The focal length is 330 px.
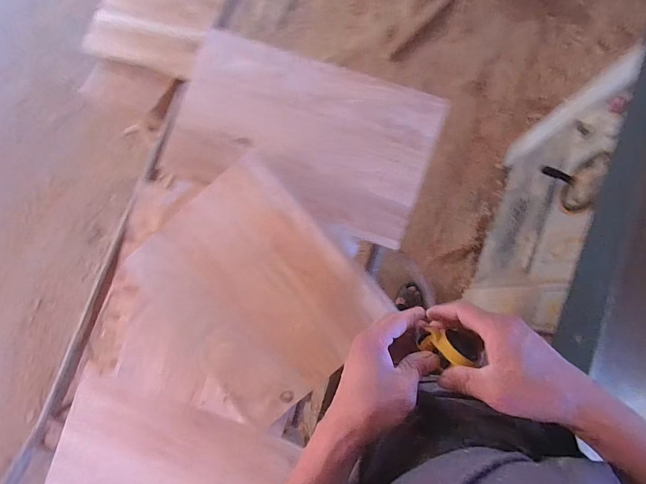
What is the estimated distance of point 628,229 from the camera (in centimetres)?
53.8

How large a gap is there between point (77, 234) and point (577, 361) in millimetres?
1667

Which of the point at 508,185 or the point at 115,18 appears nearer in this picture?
the point at 115,18

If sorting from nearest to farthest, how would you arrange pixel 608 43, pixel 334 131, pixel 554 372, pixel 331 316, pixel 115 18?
pixel 554 372 → pixel 331 316 → pixel 334 131 → pixel 115 18 → pixel 608 43

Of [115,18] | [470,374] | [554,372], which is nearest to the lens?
[554,372]

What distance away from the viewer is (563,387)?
0.278m

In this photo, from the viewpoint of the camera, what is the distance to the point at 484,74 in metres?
1.404

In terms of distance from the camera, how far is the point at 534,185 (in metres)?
1.063

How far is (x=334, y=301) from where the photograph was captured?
0.505 metres

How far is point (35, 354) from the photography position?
51.18 inches

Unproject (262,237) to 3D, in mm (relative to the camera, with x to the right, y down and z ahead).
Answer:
(-93, -7, 513)

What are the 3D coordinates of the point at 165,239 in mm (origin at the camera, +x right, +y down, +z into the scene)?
(-242, -4, 515)

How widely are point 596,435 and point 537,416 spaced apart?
4.0 cm

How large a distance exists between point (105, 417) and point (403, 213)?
638 millimetres

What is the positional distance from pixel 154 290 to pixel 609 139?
1.044 m

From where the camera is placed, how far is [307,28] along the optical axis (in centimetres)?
146.2

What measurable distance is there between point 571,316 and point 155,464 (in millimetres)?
776

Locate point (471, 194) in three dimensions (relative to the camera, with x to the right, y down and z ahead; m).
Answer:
(0.611, -0.197, 1.381)

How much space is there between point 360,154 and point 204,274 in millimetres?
352

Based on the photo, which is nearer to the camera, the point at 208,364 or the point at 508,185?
the point at 208,364

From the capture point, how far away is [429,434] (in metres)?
0.326

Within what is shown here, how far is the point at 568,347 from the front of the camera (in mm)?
565

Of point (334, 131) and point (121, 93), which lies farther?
point (121, 93)
